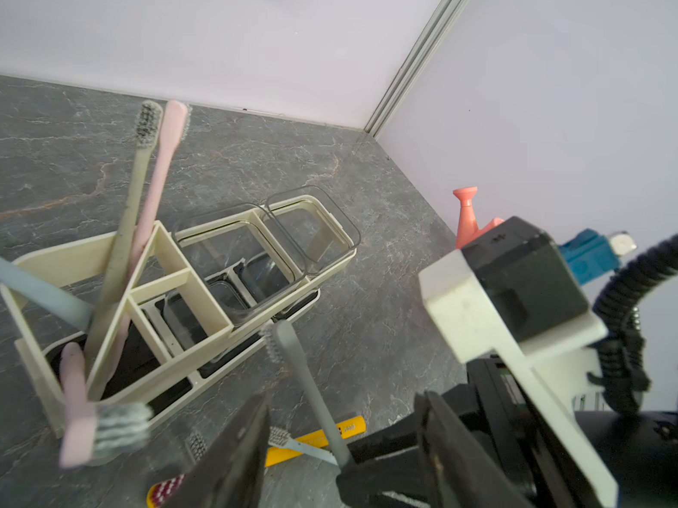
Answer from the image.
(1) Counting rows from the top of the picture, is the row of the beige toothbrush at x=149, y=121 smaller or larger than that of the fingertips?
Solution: Smaller
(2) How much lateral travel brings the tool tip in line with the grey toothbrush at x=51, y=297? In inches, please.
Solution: 5.4 in left
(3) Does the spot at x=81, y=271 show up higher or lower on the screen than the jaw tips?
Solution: Higher
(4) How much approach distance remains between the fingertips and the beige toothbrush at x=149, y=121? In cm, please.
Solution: About 9.1 cm
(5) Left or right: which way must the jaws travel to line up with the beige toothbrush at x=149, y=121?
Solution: Left
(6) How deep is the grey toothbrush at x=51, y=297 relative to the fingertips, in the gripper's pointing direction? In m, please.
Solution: About 0.052 m
